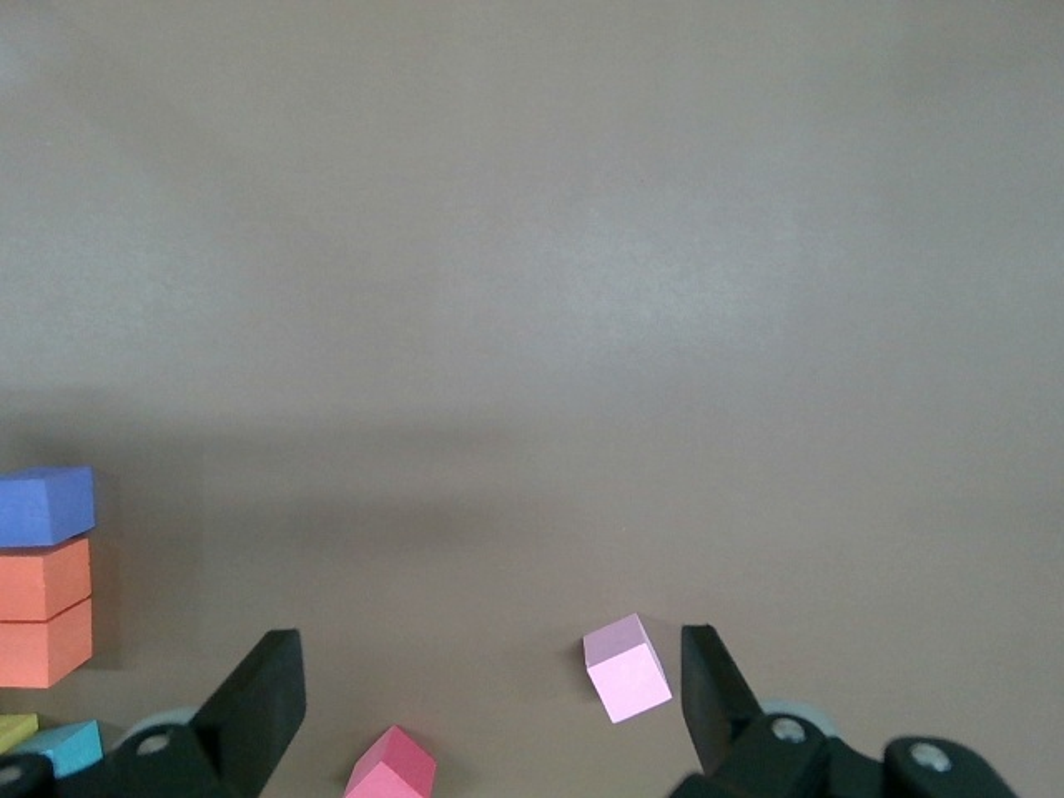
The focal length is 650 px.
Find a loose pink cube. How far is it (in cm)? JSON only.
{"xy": [627, 669], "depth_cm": 58.5}
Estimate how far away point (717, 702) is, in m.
0.119
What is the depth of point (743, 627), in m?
0.642
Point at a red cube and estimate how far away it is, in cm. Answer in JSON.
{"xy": [393, 765], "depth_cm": 60.2}
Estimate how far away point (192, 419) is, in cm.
62.5
